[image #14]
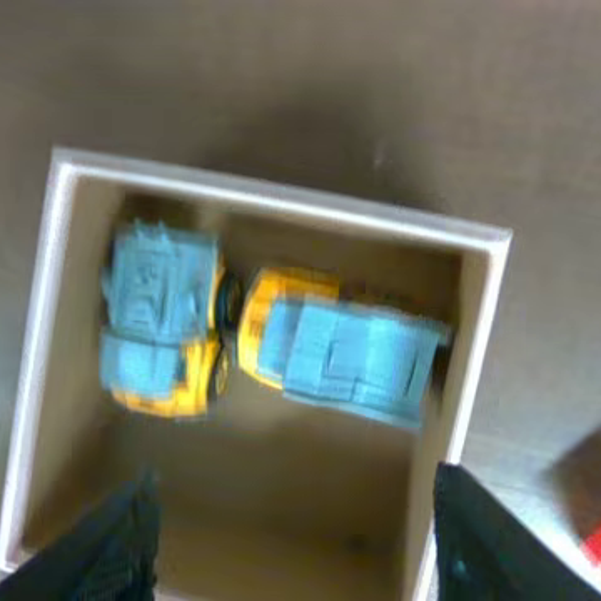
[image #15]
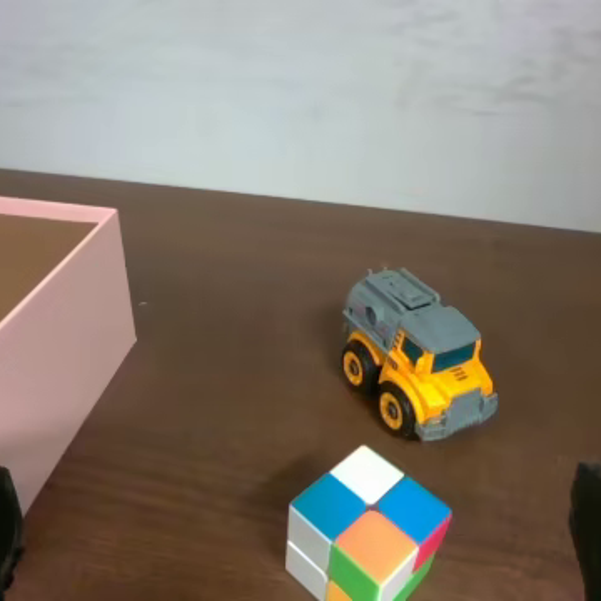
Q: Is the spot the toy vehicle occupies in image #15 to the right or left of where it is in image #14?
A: right
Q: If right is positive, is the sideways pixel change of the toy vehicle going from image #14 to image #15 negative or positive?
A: positive
